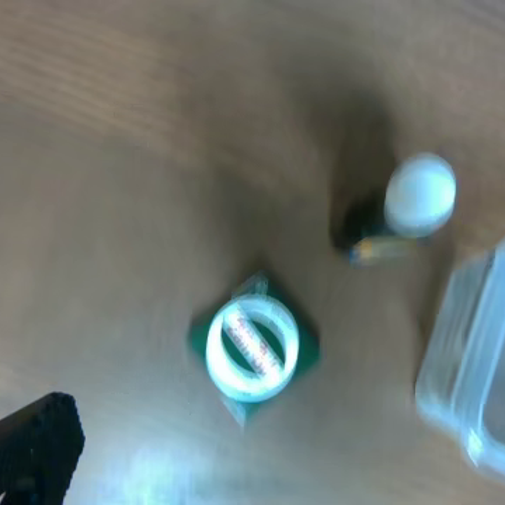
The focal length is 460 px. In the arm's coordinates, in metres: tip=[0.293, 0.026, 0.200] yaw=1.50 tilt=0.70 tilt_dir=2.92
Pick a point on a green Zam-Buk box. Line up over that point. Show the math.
Green Zam-Buk box: at (256, 338)
Where the gripper would land: (243, 379)
Gap right in the picture ≈ 0.007 m
Gap up in the picture ≈ 0.024 m
Picture right, in the arm's axes = (cos(yaw), sin(yaw)) = (cos(1.50), sin(1.50)) = (0.071, 0.997)
Picture up, in the arm's axes = (-sin(yaw), cos(yaw)) = (-0.997, 0.071)
Move = gap right × picture right + gap up × picture up = 0.007 × (0.071, 0.997) + 0.024 × (-0.997, 0.071) = (-0.023, 0.009) m
Target = tip + move = (0.293, 0.026) + (-0.023, 0.009) = (0.270, 0.035) m
Distance to move = √((-0.023)² + 0.009²) = 0.025 m
Lined up before the move (within 0.02 m)? 0.025 ≥ 0.02, so no
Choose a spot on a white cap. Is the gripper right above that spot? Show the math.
White cap: at (420, 195)
Where the gripper would land: (243, 379)
Gap right in the picture ≈ 0.079 m
Gap up in the picture ≈ 0.089 m
Picture right, in the arm's axes = (cos(yaw), sin(yaw)) = (cos(1.50), sin(1.50)) = (0.071, 0.997)
Picture up, in the arm's axes = (-sin(yaw), cos(yaw)) = (-0.997, 0.071)
Move = gap right × picture right + gap up × picture up = 0.079 × (0.071, 0.997) + 0.089 × (-0.997, 0.071) = (-0.083, 0.085) m
Target = tip + move = (0.293, 0.026) + (-0.083, 0.085) = (0.210, 0.111) m
Distance to move = √((-0.083)² + 0.085²) = 0.119 m
Lined up (within 0.02 m)? 0.119 ≥ 0.02, so no
